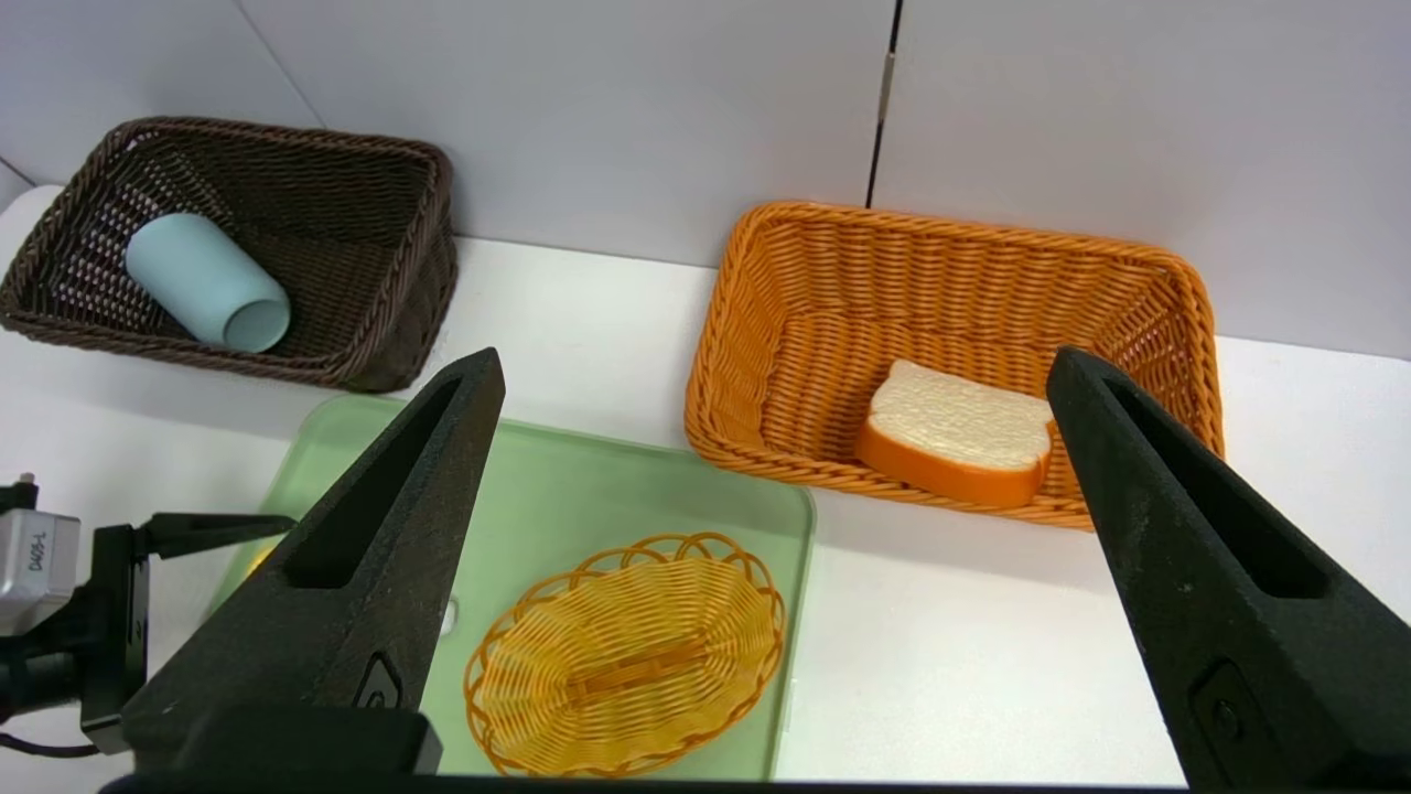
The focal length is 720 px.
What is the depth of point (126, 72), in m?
0.526
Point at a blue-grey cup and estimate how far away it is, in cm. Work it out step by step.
Pixel: (208, 282)
Endpoints: (175, 320), (242, 250)
Size in the image = √((242 − 175)² + (320 − 250)²) = 97 px
Physical size ≈ 6.9 cm
Depth = focal length × physical size ÷ size in the image = 720 × 6.9 ÷ 97 = 51.2 cm
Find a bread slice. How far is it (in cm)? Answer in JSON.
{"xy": [952, 448], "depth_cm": 38.0}
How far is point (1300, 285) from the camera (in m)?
0.459
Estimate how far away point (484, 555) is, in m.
0.479
